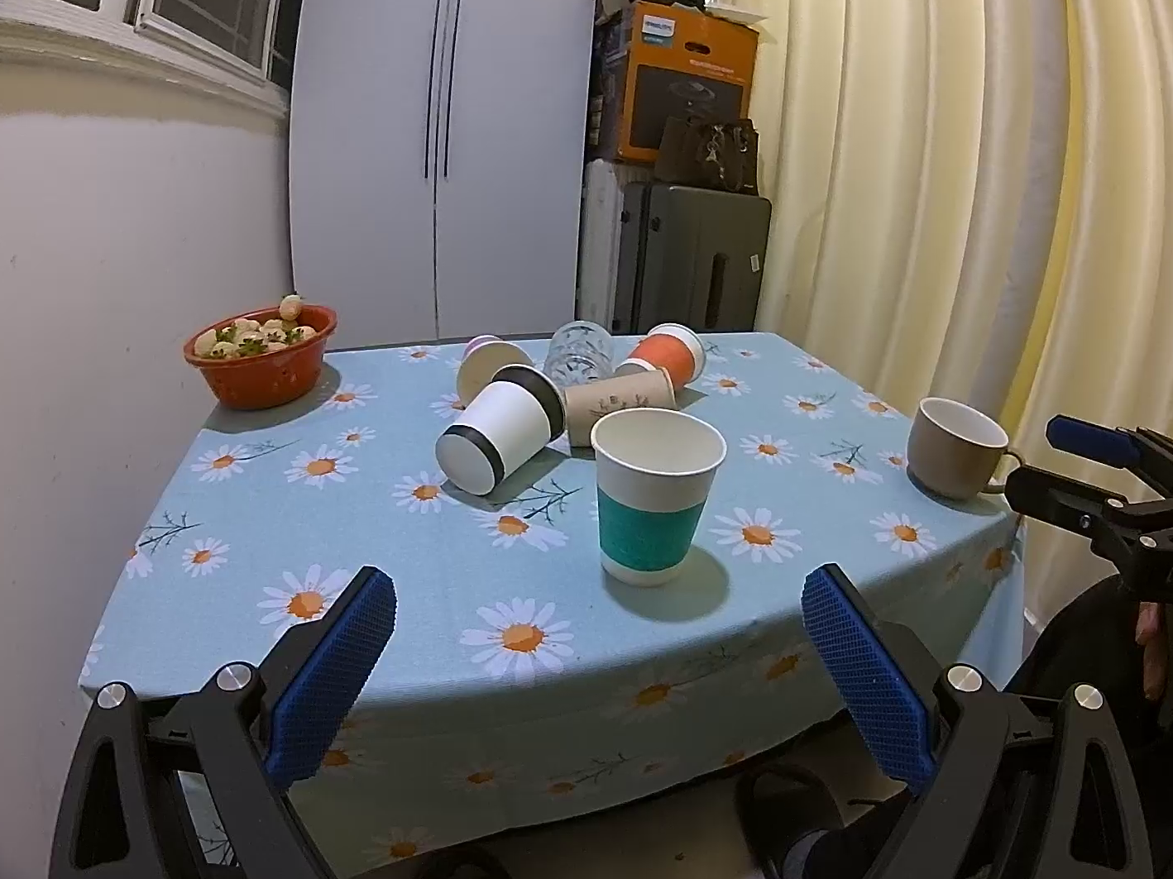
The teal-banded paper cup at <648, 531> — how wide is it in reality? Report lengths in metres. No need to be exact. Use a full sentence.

The span of the teal-banded paper cup at <648, 531> from edge to edge is 0.06 m.

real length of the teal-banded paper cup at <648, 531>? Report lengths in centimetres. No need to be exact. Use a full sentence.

From one end to the other, the teal-banded paper cup at <648, 531> is roughly 10 cm.

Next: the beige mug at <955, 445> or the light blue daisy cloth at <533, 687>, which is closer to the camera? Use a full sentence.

Of the light blue daisy cloth at <533, 687> and the beige mug at <955, 445>, the one nearer the lens is the light blue daisy cloth.

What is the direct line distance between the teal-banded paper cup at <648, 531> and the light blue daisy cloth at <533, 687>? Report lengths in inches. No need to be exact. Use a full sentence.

The segment joining the teal-banded paper cup at <648, 531> and the light blue daisy cloth at <533, 687> has a length of 4 in.

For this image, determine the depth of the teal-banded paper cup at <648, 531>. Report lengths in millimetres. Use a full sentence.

The teal-banded paper cup at <648, 531> is at a depth of 276 mm.

